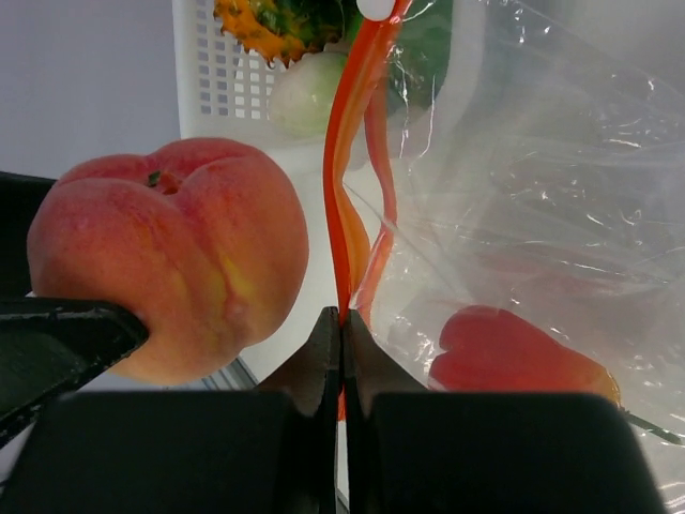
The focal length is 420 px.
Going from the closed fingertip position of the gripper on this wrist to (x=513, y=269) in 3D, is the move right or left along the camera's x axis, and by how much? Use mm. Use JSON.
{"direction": "right", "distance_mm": 109}

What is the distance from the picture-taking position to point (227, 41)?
34.2 cm

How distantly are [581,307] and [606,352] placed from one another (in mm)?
28

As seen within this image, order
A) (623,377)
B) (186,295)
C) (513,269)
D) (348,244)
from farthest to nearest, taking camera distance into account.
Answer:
(513,269), (623,377), (348,244), (186,295)

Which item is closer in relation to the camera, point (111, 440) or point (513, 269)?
point (111, 440)

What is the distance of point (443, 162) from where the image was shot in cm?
29.2

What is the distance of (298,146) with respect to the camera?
0.243 metres

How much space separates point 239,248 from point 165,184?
30 mm

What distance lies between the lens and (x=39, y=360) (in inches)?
3.68

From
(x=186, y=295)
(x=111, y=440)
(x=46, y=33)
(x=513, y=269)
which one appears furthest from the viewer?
(x=46, y=33)

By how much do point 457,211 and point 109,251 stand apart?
9.21 inches

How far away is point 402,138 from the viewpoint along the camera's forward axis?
306 millimetres

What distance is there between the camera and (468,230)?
0.943 feet

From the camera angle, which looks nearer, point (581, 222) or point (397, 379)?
point (397, 379)

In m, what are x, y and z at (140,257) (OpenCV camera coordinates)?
(-0.051, -0.001, 0.103)

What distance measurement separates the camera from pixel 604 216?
0.230 m

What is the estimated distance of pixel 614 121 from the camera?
217mm

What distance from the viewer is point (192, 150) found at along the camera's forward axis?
13.3 centimetres

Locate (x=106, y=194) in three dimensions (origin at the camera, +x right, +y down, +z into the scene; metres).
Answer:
(-0.062, -0.017, 0.107)

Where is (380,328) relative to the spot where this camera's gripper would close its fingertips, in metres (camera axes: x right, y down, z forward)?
(0.029, 0.034, 0.185)

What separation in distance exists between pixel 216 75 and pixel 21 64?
19.4cm

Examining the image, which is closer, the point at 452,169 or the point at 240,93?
the point at 452,169

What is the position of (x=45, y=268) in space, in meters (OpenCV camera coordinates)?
(-0.075, 0.002, 0.104)

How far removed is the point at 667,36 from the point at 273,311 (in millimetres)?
223

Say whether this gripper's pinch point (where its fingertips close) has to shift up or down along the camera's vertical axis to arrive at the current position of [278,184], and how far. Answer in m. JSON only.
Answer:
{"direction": "up", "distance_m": 0.044}

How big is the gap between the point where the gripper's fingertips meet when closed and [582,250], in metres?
0.168
